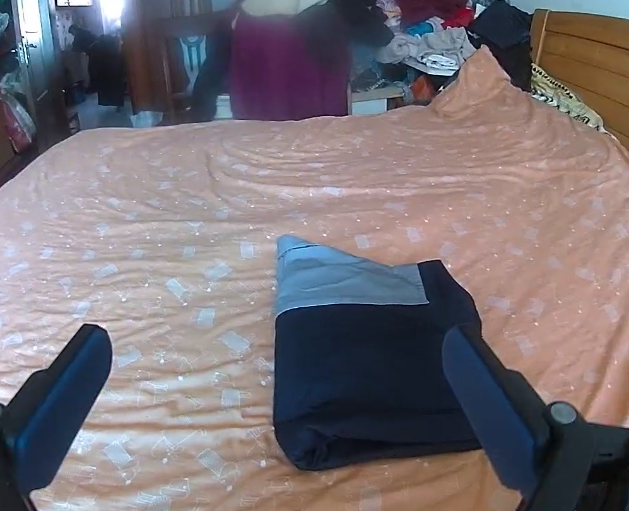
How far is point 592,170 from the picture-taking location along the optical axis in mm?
732

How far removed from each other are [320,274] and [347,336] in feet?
0.389

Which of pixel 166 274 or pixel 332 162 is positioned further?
pixel 332 162

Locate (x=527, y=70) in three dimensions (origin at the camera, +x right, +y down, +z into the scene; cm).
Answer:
(87.2, -70.2, 124.9)

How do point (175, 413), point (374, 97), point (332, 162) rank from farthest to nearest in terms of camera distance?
point (374, 97) → point (332, 162) → point (175, 413)

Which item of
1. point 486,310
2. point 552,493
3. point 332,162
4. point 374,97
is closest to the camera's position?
point 552,493

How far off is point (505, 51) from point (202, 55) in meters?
1.467

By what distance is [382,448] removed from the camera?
0.345 metres

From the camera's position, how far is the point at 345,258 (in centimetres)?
57.3

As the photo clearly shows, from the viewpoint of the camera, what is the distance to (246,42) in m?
1.379

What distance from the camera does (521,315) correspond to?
1.676 ft

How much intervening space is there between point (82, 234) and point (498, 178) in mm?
913

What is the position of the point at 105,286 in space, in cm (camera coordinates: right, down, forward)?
(-32.2, 5.3, 54.1)

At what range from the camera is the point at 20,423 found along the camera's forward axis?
5.8cm

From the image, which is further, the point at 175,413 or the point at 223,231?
the point at 223,231

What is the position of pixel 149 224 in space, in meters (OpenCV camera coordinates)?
(-0.315, -0.057, 0.698)

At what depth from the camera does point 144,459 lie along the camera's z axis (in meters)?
0.329

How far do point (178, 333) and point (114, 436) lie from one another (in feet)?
0.559

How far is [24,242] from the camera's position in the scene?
2.038 feet

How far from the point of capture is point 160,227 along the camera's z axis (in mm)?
692

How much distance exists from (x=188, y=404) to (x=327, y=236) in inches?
15.08

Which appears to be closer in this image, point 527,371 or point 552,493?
point 552,493

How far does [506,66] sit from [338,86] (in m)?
0.714
